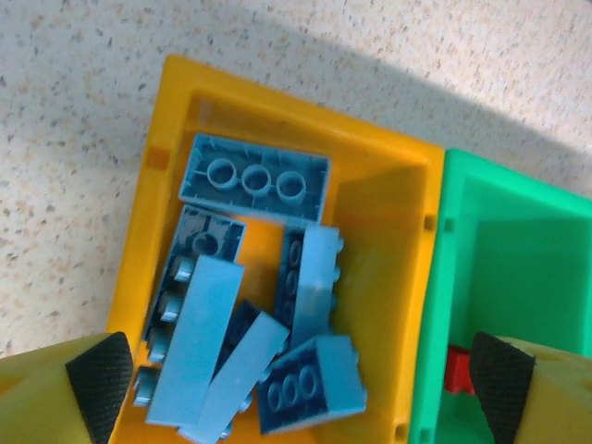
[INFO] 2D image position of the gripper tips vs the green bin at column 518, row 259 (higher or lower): lower
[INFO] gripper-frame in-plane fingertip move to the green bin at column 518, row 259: 14.4 cm right, then 5.7 cm down
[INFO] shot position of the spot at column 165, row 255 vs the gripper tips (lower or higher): higher
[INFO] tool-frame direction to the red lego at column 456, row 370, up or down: down
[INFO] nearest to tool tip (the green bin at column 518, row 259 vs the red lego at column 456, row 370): red lego
